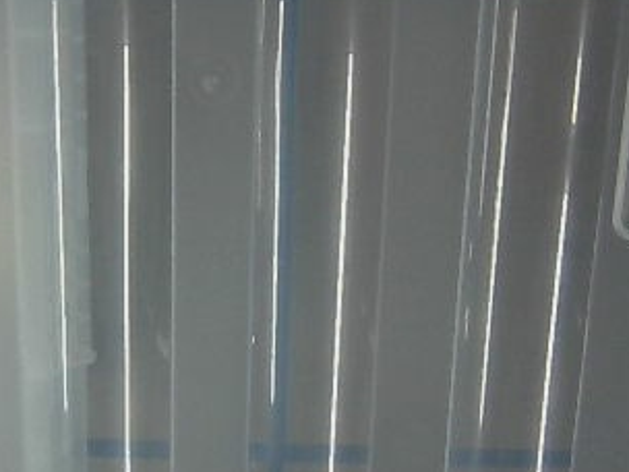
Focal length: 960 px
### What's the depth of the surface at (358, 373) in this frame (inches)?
Around 19.4 inches.

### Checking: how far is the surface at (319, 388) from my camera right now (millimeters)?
Its depth is about 493 millimeters.

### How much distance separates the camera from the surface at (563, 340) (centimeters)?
Somewhere near 49.2 centimeters.

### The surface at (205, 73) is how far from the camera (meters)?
Roughly 0.449 meters.

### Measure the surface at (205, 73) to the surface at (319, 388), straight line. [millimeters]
About 169 millimeters, straight-line.

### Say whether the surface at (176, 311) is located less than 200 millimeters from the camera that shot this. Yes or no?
No

